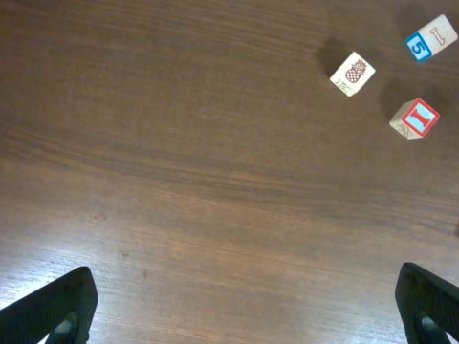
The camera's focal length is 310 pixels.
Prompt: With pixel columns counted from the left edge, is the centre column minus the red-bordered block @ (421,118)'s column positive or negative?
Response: negative

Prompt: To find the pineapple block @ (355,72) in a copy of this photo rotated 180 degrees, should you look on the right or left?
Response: left

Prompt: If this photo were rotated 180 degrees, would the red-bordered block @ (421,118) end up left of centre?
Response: yes

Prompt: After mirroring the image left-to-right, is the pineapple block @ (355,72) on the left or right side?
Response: left

